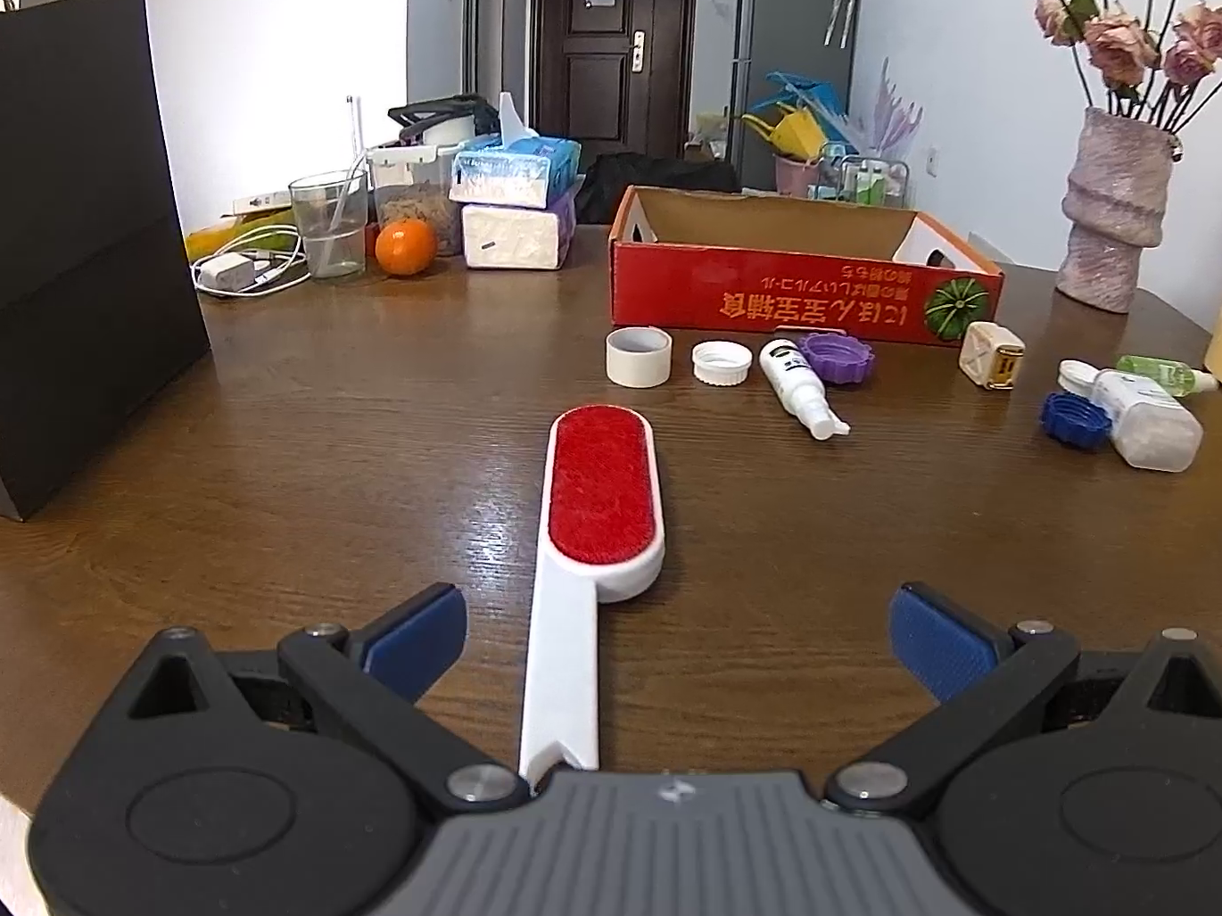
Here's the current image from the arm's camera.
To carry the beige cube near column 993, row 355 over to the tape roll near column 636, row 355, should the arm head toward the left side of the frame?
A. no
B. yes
B. yes
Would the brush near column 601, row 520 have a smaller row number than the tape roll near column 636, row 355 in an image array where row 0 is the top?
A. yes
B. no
B. no
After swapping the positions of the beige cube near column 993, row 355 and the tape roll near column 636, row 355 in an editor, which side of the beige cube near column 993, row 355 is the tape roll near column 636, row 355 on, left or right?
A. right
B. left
A. right
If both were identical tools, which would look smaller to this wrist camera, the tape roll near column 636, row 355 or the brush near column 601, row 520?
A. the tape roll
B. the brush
A. the tape roll
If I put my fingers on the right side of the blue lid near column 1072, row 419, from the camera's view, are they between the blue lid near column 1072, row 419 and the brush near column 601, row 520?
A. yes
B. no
B. no
